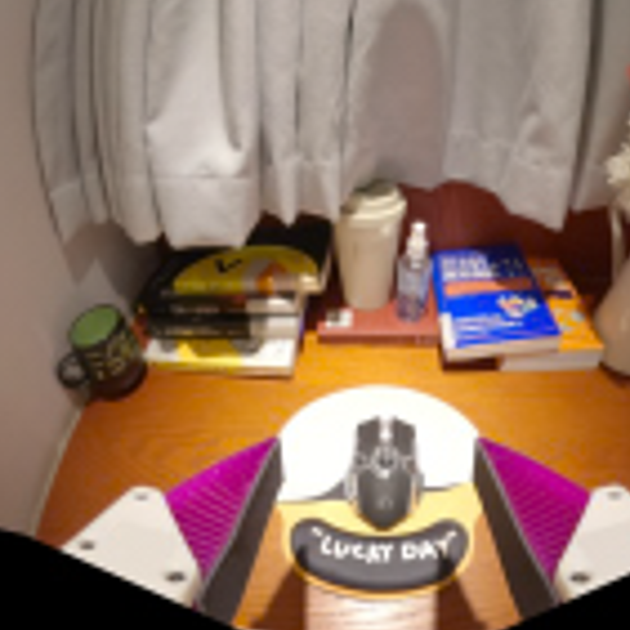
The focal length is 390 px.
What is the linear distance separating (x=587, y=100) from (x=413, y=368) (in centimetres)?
40.3

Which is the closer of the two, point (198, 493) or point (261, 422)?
point (198, 493)

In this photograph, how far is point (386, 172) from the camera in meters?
0.45

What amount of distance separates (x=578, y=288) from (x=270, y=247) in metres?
0.51

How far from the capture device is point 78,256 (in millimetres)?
467

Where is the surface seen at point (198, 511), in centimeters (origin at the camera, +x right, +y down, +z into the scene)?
(-3.7, 5.9, 10.4)

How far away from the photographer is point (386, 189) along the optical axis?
1.465 ft

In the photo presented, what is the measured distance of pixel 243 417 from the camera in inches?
17.69

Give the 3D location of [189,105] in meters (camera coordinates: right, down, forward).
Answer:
(-0.124, -0.192, 0.314)

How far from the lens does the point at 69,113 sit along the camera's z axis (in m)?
0.36

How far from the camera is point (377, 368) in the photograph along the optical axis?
1.601ft

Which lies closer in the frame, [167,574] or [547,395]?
[167,574]

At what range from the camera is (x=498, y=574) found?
269 mm

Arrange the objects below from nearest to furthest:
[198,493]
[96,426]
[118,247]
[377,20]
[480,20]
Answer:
[198,493]
[377,20]
[480,20]
[96,426]
[118,247]

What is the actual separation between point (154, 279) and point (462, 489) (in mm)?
502

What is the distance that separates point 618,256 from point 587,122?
0.662 feet

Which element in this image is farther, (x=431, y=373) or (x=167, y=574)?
(x=431, y=373)

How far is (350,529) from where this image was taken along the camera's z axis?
32.5 cm

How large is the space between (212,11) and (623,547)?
0.44 metres

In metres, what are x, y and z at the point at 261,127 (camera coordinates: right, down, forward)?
(-0.054, -0.171, 0.330)

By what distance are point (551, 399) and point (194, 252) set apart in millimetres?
553

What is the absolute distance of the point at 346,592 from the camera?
28.0cm

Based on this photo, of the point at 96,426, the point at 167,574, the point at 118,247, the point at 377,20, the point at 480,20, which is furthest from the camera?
the point at 118,247
